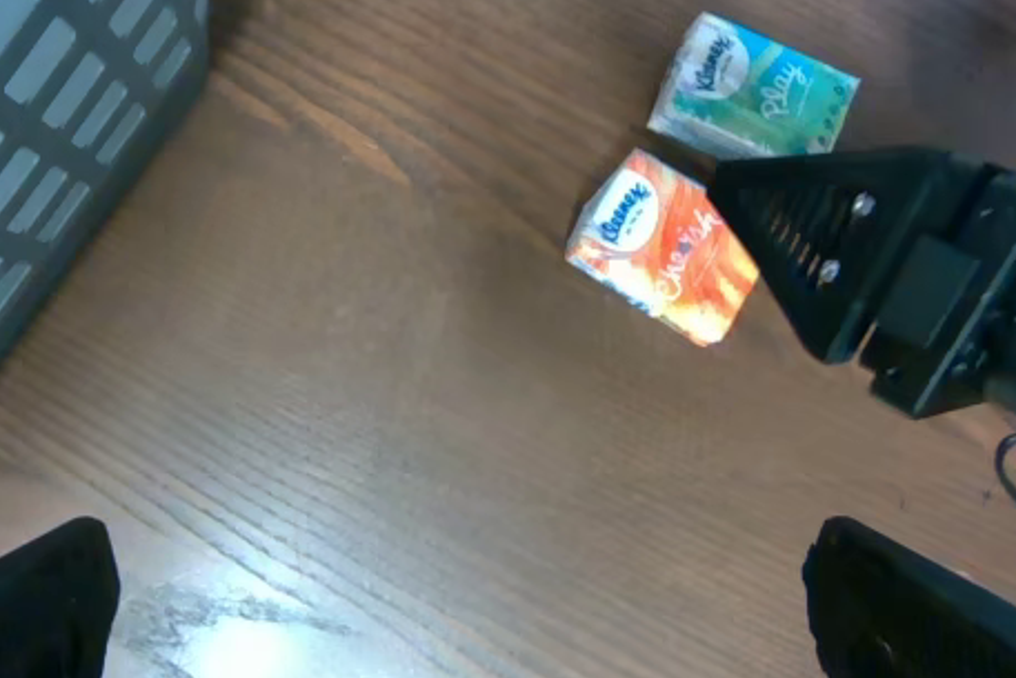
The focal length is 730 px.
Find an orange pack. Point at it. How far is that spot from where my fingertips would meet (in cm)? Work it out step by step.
Where the fingertips would meet: at (447, 561), depth: about 9.5 cm
Orange pack: at (654, 245), depth: about 29.9 cm
Forward = object depth - fingertip depth = 29.9 - 9.5 = 20.4 cm
Right of the fingertips: about 8.4 cm
Down from the fingertips: about -5.9 cm
Total distance = sqrt(forward^2 + right^2 + down^2) = sqrt(20.4^2 + 8.4^2 + (-5.9)^2) = 22.8 cm
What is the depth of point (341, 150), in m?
0.331
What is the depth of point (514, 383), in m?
0.318
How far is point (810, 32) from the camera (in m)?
0.343
